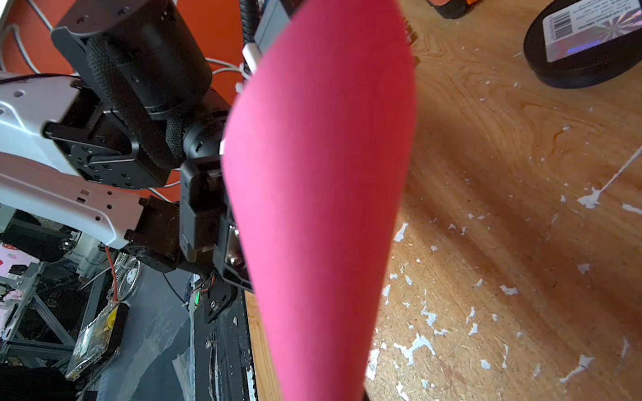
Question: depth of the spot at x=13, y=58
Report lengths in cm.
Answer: 53.3 centimetres

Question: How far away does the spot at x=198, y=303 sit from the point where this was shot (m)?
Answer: 0.512 metres

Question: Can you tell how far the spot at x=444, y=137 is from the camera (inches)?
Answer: 12.1 inches

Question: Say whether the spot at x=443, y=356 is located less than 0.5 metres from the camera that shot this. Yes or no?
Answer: Yes

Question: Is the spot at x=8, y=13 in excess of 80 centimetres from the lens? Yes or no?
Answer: No

